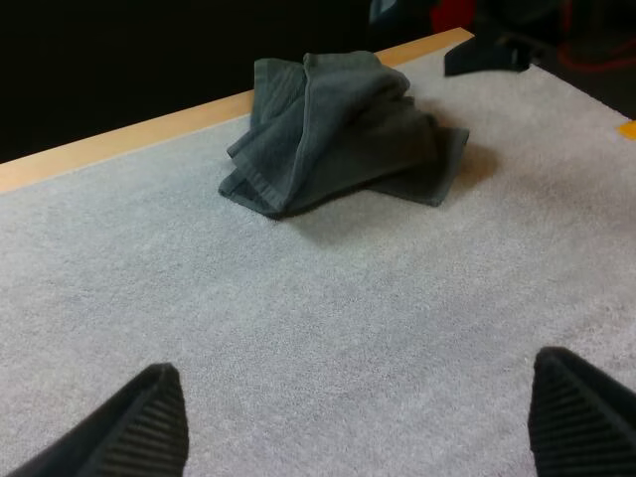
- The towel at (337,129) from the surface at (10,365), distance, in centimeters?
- Best guess: 36.0 centimeters.
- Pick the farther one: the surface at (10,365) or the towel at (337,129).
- The towel at (337,129) is further.
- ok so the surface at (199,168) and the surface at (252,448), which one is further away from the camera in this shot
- The surface at (199,168), I'd say.
